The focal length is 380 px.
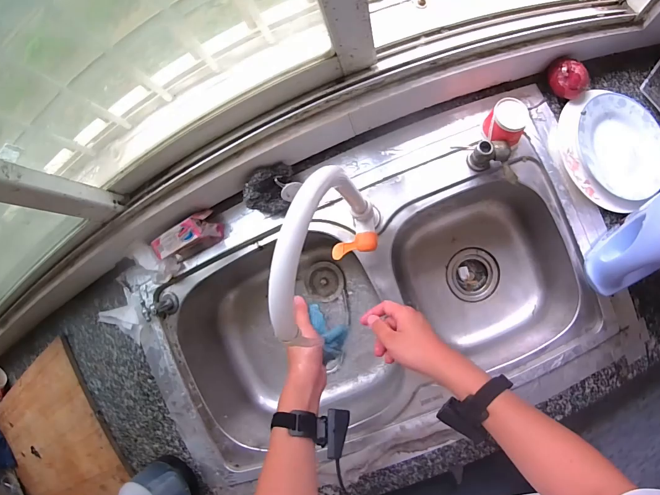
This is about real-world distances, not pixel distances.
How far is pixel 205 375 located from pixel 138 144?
1.518ft

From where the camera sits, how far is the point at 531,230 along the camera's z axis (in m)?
0.67

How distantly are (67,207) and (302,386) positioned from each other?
0.43m

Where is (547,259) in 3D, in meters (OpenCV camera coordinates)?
(0.422, 0.021, 0.657)

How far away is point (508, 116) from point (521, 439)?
44.2 centimetres

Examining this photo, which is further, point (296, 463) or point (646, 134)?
point (646, 134)

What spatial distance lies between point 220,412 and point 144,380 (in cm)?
16.9

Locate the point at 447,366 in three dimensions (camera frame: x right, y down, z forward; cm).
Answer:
(13.6, 14.2, 42.1)

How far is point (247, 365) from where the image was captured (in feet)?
2.67

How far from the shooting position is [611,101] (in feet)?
1.65

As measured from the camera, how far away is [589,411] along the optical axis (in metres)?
1.14

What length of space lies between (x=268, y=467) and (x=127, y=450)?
1.665 feet

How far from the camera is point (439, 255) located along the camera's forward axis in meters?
0.75

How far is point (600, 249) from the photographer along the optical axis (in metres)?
0.47

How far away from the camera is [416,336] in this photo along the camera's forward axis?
45.0 cm

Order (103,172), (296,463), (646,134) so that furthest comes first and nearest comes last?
(103,172) → (646,134) → (296,463)

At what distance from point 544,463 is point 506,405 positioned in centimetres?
8.3

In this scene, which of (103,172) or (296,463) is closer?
(296,463)

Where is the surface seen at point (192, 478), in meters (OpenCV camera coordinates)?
(-0.301, 0.460, 0.641)

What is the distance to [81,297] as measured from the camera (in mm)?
713

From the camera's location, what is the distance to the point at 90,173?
0.64m

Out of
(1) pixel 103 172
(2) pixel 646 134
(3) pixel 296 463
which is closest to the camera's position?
(3) pixel 296 463
